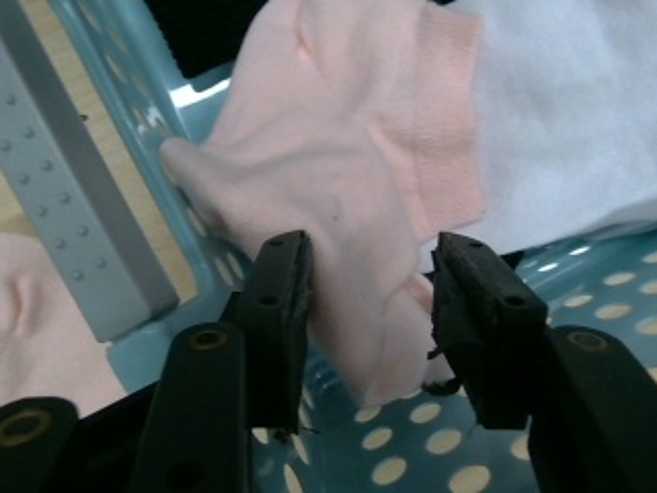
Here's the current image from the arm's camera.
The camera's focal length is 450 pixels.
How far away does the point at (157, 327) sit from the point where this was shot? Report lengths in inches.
3.0 in.
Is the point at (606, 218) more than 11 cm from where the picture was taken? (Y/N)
Y.
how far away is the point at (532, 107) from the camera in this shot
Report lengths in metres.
0.136 m.
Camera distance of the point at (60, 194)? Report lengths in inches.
2.9 in.
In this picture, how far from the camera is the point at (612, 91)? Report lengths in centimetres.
13.1 cm.
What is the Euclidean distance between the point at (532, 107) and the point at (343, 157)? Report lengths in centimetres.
6.3 cm.
